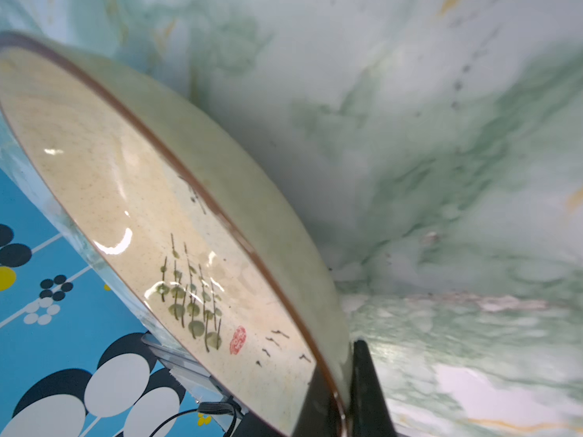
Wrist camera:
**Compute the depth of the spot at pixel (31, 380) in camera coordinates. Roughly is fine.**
~383 mm

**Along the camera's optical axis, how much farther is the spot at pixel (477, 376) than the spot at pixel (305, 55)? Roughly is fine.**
~24 mm

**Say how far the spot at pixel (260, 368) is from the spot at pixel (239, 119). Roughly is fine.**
~130 mm

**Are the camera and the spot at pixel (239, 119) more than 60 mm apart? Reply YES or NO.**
YES

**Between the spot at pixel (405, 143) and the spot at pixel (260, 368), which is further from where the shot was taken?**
The spot at pixel (260, 368)

